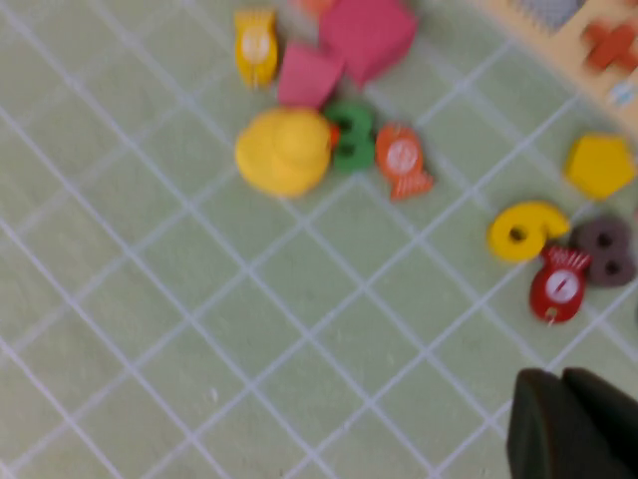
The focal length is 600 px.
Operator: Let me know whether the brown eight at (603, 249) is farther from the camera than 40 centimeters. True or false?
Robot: false
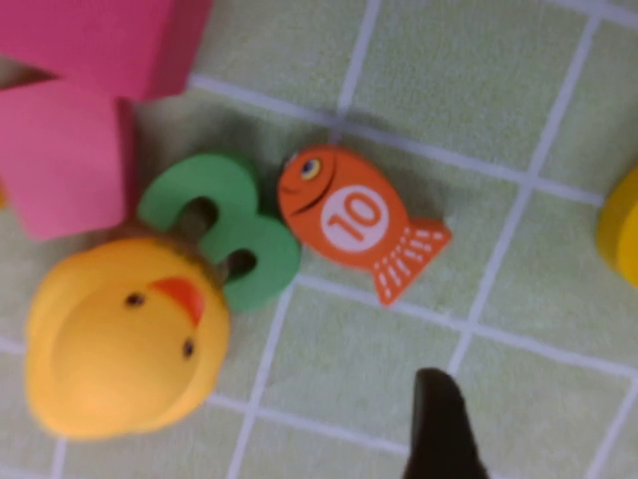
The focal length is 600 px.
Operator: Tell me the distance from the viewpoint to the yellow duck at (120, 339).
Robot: 13.1 centimeters
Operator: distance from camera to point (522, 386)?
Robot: 17.3 centimeters
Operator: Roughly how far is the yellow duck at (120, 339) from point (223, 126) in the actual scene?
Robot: 5.6 centimeters
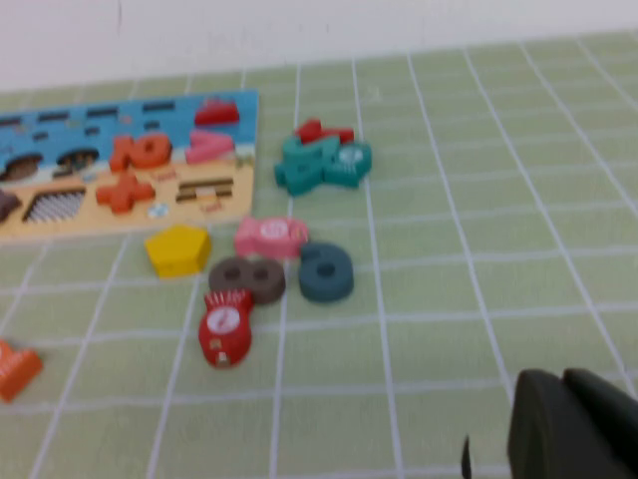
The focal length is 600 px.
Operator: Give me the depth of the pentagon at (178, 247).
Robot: 32.4 centimeters
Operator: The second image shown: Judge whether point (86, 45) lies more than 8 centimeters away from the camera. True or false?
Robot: true
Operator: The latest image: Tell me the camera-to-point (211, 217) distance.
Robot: 35.7 centimeters
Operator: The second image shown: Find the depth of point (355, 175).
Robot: 13.7 centimeters
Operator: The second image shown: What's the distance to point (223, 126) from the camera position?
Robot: 14.7 centimeters
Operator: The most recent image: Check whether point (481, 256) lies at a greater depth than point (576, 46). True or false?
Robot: false
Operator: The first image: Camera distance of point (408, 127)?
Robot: 33.3 centimeters
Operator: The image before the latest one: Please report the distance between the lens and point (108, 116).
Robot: 13.1 centimeters
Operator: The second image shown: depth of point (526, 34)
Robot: 14.1 centimeters
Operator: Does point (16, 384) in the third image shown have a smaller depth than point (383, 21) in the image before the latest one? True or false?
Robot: false
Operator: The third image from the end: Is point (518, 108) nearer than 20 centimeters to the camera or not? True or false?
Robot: false
